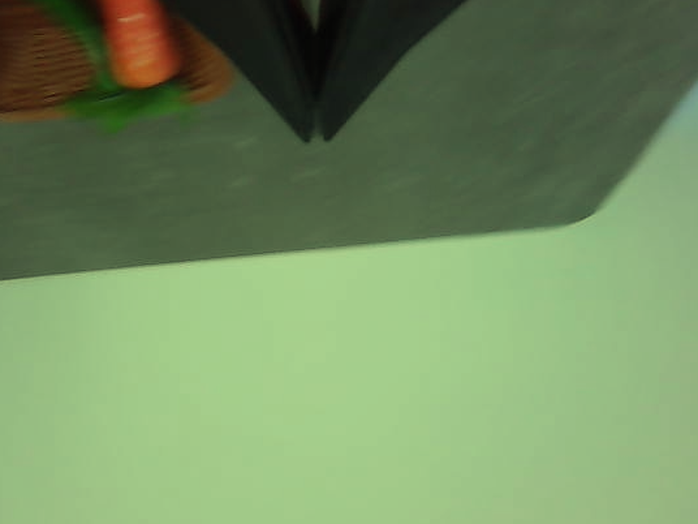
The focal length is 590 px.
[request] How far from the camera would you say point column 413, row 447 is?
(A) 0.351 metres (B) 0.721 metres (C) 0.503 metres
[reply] (B)
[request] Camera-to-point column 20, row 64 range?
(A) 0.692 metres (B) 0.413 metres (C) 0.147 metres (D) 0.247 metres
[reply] (B)
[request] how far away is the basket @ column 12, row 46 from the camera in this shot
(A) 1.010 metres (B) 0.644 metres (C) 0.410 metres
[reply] (C)
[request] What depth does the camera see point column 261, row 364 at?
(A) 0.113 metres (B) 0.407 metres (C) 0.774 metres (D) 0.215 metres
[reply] (C)
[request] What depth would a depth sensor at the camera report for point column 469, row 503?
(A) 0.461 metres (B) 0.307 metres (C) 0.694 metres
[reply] (C)
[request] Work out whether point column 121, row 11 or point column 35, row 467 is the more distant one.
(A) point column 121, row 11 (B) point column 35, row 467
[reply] (B)
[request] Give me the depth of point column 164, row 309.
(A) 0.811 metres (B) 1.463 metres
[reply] (A)
